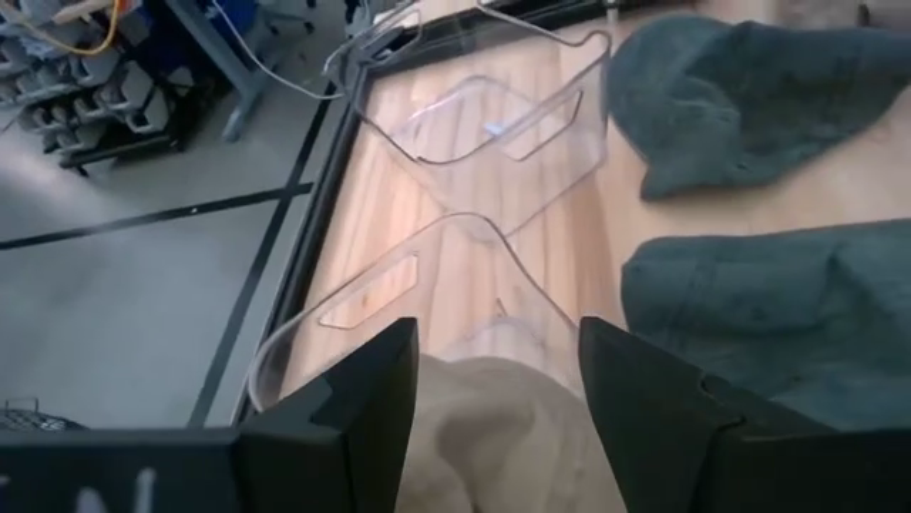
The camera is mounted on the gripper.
- the hat at 742,97 side relative to gripper (left/right): Right.
- depth at the hat at 742,97: 35.5 centimeters.
